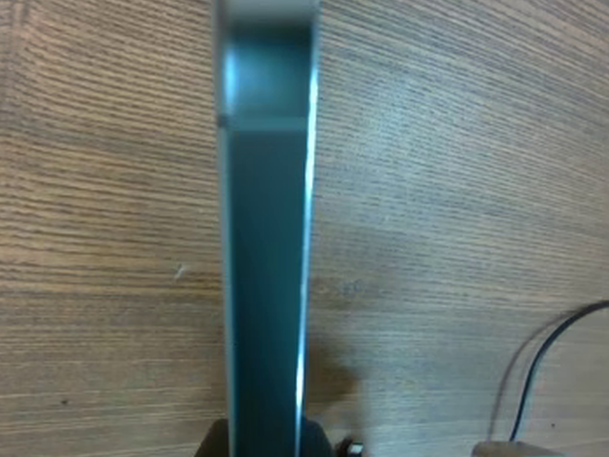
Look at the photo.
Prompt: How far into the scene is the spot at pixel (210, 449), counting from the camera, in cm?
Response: 7.8 centimetres

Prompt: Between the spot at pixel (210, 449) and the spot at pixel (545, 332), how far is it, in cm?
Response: 32.3 centimetres

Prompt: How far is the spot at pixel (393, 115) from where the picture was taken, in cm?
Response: 22.6 centimetres

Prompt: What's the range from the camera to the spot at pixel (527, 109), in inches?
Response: 10.3 inches

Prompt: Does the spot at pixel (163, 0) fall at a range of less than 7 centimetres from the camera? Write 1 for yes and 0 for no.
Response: 0

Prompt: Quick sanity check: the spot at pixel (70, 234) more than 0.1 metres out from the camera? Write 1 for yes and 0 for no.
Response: 1

